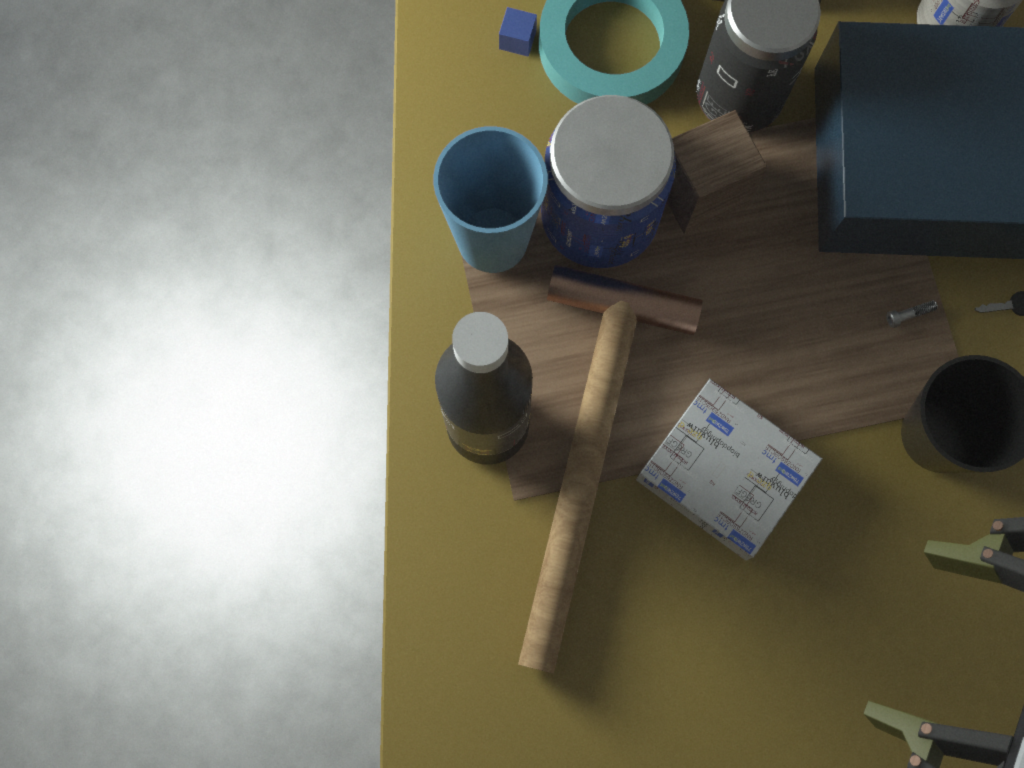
camera-to-hammer at 591,436 distance: 841 mm
point-to-point distance the block at 714,171–the hammer at 591,436: 204 mm
camera-to-cup at 491,195 distance: 883 mm
depth at point 654,0: 923 mm
